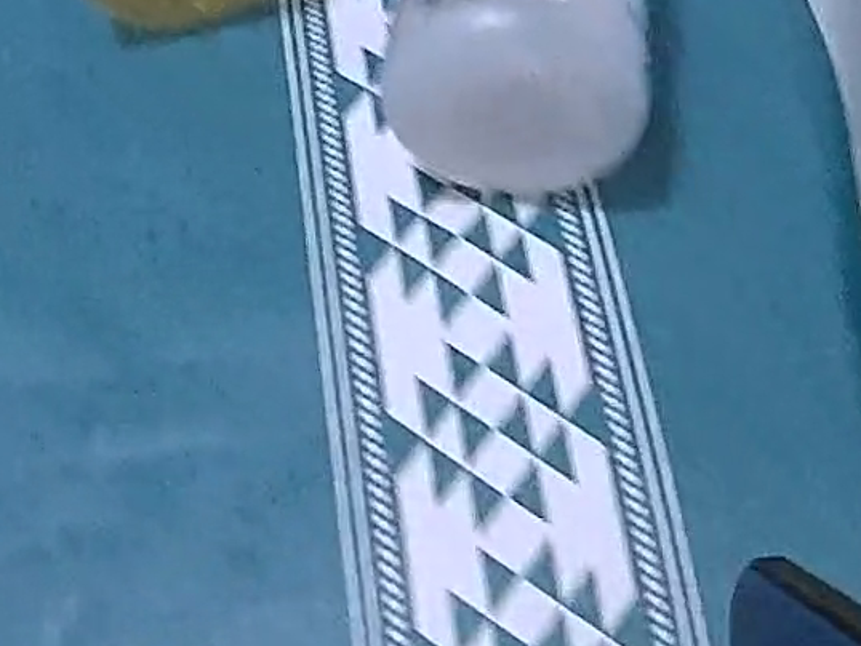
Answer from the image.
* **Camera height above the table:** 23.6 cm
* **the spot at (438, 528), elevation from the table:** 0.0 cm
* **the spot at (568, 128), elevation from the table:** 2.8 cm
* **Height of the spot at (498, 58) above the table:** 4.7 cm
